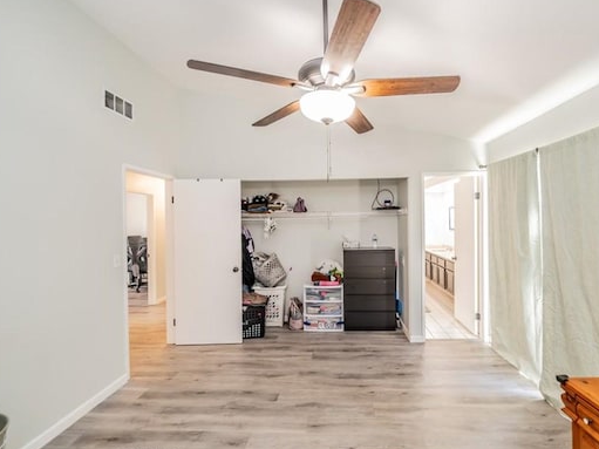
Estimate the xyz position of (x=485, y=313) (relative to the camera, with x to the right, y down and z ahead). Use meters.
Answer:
(2.31, 1.10, 3.46)

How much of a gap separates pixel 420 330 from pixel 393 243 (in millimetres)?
1240

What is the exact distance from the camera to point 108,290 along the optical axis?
9.20 ft

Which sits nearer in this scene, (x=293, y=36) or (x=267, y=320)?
(x=293, y=36)

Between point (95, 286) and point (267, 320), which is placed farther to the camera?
point (267, 320)

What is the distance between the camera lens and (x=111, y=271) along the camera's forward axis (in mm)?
2842

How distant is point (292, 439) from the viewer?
2.08m

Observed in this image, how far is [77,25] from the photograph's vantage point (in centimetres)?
243

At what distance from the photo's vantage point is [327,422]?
2212mm

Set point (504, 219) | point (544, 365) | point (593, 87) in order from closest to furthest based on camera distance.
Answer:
point (593, 87) < point (544, 365) < point (504, 219)

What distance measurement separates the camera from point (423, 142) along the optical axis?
11.8ft

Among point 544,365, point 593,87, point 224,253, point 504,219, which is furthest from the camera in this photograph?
point 224,253

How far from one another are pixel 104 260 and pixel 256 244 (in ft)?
6.58

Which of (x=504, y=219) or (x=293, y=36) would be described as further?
(x=504, y=219)

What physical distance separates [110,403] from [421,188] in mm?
3758

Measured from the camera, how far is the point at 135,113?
10.2ft

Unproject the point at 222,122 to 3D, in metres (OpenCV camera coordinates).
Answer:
(-0.96, -1.31, 3.88)

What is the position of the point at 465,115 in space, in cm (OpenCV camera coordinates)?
(171, -112, 284)

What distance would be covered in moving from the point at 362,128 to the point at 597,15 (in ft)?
4.60

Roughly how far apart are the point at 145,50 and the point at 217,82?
739 mm

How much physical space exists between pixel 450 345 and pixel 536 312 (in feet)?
3.91

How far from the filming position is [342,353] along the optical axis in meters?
3.34

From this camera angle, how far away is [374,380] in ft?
8.98
